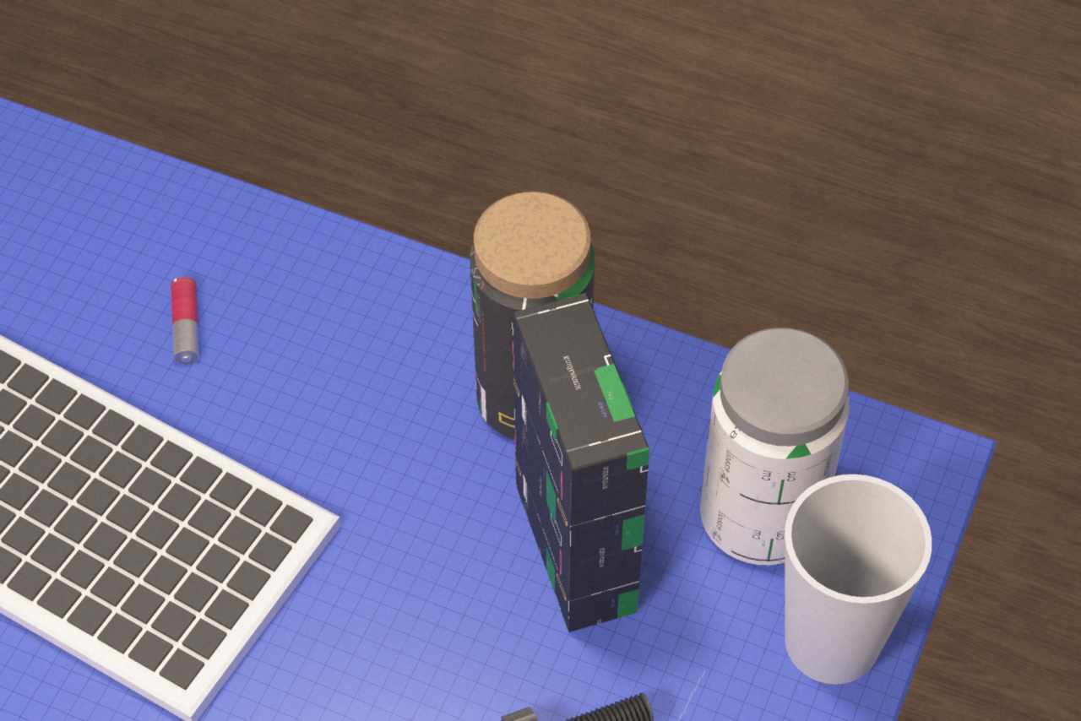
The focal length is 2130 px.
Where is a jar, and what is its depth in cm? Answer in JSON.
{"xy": [770, 438], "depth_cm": 99.7}
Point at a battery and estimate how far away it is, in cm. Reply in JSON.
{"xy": [184, 321], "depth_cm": 116.7}
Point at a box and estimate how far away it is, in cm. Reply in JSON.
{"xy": [578, 460], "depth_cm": 94.6}
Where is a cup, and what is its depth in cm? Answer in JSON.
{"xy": [854, 559], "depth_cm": 105.2}
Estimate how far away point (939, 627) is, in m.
1.828
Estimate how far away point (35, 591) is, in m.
1.073
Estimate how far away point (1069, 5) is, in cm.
222.5
